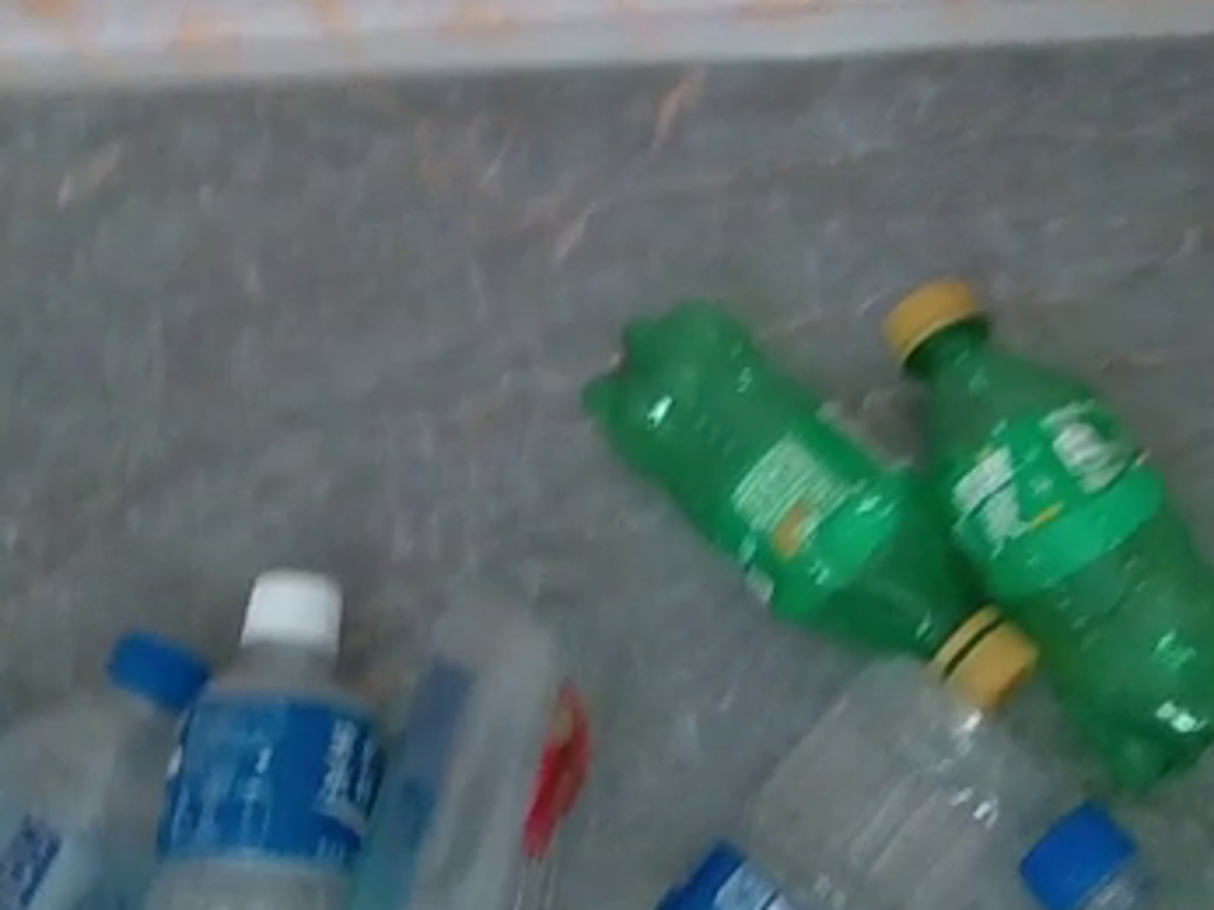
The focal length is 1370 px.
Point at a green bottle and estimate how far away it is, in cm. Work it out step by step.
Pixel: (1163, 663)
Edge pixels: (983, 583), (1148, 465)
Apparent span = sqrt((1148 - 983)**2 + (583 - 465)**2) = 203 px
Physical span ~ 5.8 cm
Distance from the camera = focal length * physical span / apparent span = 1370 * 5.8 / 203 = 39.1 cm
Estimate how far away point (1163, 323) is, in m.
0.468
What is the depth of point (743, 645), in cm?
44.9
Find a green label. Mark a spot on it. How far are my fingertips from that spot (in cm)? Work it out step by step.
Where the fingertips would meet: pixel (596, 800), depth ~ 9.3 cm
Green label: pixel (1054, 491), depth ~ 38.9 cm
Ahead = object depth - fingertip depth = 38.9 - 9.3 = 29.6 cm
Right of the fingertips ~ 13.2 cm
Down from the fingertips ~ 2.3 cm
Total distance = sqrt(ahead**2 + right**2 + down**2) = sqrt(29.6**2 + 13.2**2 + 2.3**2) = 32.5 cm
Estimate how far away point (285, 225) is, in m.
0.582
